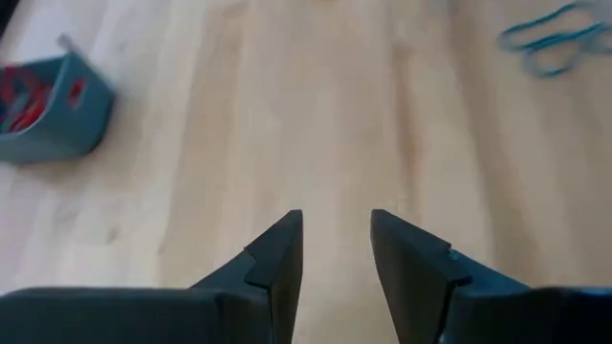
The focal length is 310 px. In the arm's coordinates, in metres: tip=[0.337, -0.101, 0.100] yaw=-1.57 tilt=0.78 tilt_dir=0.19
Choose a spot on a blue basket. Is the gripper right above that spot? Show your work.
Blue basket: pixel (64, 134)
Going straight down, the gripper lands at: (353, 268)
Offset right in the picture ~ -0.237 m
Offset up in the picture ~ 0.110 m
Picture right, in the arm's axes = (cos(yaw), sin(yaw)) = (cos(-1.57), sin(-1.57)) = (0.001, -1.000)
Picture up, in the arm's axes = (-sin(yaw), cos(yaw)) = (1.000, 0.001)
Move = offset right * picture right + offset up * picture up = -0.237 * (0.001, -1.000) + 0.110 * (1.000, 0.001) = (0.110, 0.237) m
New position = tip + move = (0.337, -0.101) + (0.110, 0.237) = (0.447, 0.136) m
Length of the move = sqrt(0.110**2 + 0.237**2) = 0.261 m
Lined up (within 0.02 m)? 0.261 >= 0.02, so no
